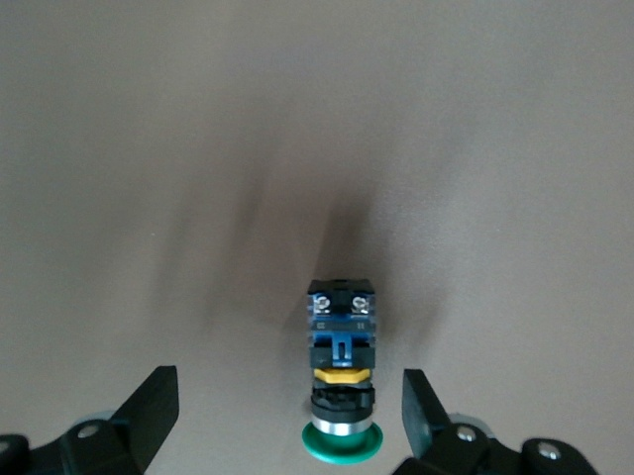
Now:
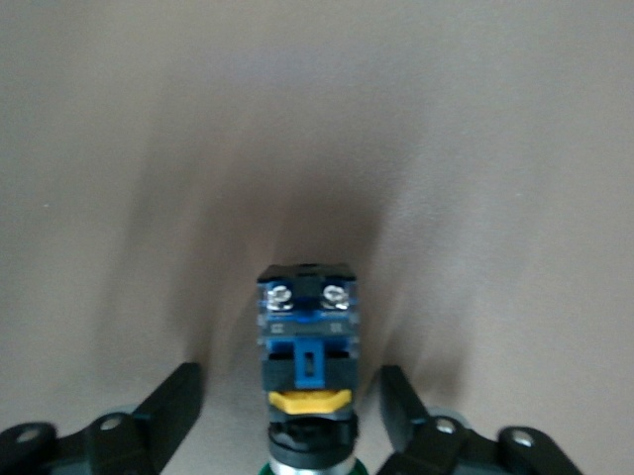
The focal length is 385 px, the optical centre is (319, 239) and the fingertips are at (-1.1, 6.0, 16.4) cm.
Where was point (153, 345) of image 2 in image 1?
[220, 322]
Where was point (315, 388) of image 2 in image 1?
[346, 367]
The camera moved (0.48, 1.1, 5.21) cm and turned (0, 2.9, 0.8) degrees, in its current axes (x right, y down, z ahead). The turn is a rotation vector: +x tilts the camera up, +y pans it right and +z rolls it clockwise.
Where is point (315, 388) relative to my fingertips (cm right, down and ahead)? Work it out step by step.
Match in image 1: (346, 367)
Lens distortion: small
Without the rotation = (346, 367) rotated by (0, -2.9, -0.8) degrees = (328, 366)
Shift in y = 366 - 388 = -22 px
Pixels from centre = 366 - 239 = 127 px
Depth = (focal length * move down - pixels from centre * move ahead) / shift = (385 * 1.1 - 127 * 5.21) / (-22) = (423.5 - 661.67) / (-22) = -238.17 / (-22) = 10.8 cm
Right of the camera = (x - centre x) * depth / focal length = (315 - 319) * 10.8 / 385 = -0.1 cm
Down from the camera = (y - centre y) * depth / focal length = (388 - 239) * 10.8 / 385 = 4.2 cm
From the fingertips = (right, down, depth) - fingertips = (-0.1, 4.2, 10.8) - (-1.1, 6.0, 16.4) = (1.0, -1.8, -5.6) cm
Between the fingers? no
